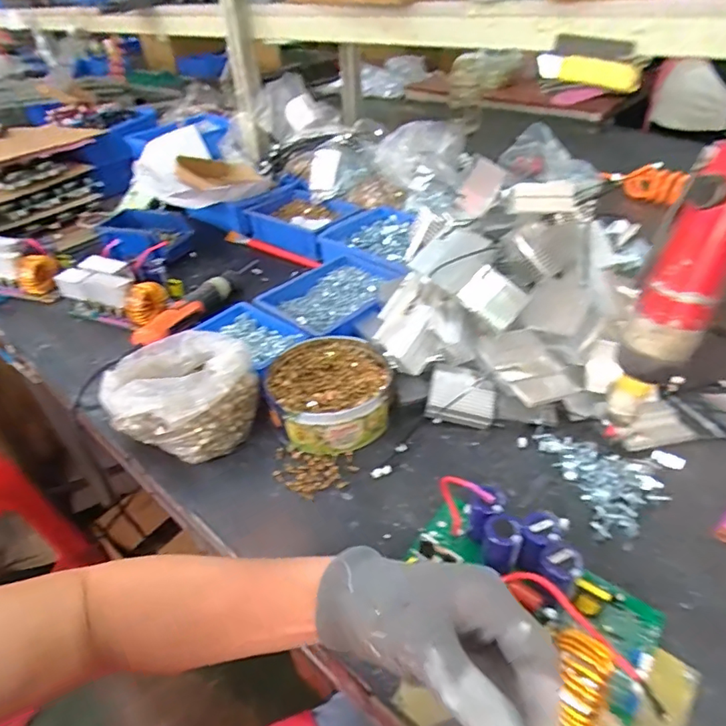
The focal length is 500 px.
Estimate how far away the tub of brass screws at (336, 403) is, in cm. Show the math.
Opposite edges: (265, 395), (393, 395)
Real size ≈ 15.5 cm
Size in pixels = 393 − 265 = 128 px
Distance from the camera = focal length × real size ÷ size in pixels = 500 × 15.5 ÷ 128 = 60.5 cm
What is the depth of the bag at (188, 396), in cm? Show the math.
Opposite edges: (98, 396), (259, 396)
Real size ≈ 18.8 cm
Size in pixels = 259 − 98 = 161 px
Distance from the camera = focal length × real size ÷ size in pixels = 500 × 18.8 ÷ 161 = 58.4 cm
